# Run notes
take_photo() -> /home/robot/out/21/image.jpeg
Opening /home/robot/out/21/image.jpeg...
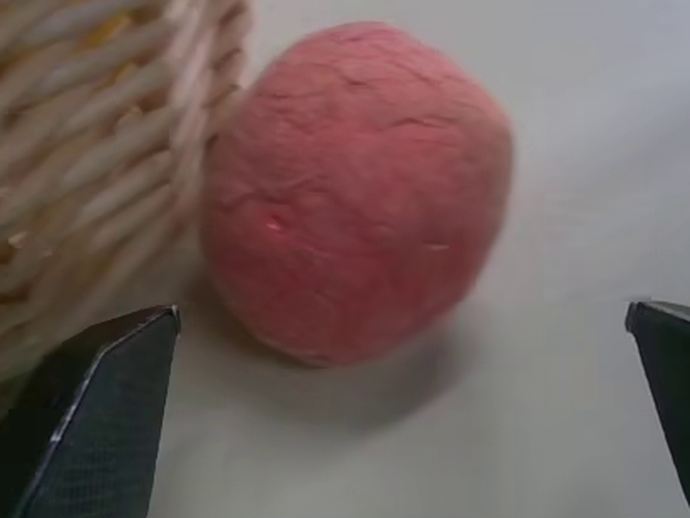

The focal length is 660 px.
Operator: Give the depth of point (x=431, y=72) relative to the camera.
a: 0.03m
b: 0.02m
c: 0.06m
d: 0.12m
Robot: d: 0.12m
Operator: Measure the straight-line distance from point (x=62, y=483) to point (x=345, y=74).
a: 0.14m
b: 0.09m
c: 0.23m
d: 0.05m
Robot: b: 0.09m
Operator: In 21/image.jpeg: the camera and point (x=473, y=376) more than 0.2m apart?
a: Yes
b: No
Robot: b: No
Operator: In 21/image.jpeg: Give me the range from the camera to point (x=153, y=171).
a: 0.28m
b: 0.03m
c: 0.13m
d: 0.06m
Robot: c: 0.13m
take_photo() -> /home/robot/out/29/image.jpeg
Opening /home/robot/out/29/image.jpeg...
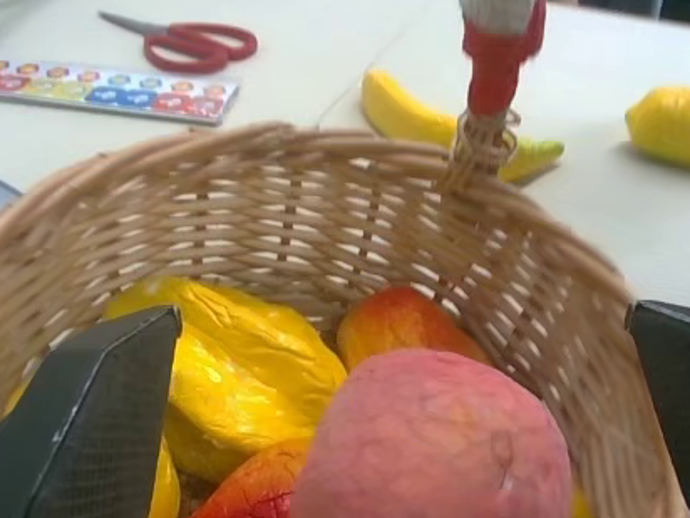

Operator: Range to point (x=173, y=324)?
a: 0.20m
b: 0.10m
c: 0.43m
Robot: b: 0.10m
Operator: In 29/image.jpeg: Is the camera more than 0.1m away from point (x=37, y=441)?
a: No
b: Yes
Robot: a: No
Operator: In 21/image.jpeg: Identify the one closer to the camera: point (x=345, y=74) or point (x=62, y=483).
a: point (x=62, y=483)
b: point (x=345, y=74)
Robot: a: point (x=62, y=483)
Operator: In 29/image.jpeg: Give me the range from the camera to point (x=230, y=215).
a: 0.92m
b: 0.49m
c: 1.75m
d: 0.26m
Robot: d: 0.26m
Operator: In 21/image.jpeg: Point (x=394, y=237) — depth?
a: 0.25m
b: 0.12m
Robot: b: 0.12m
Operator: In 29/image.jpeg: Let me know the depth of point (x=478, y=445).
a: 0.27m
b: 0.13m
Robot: b: 0.13m
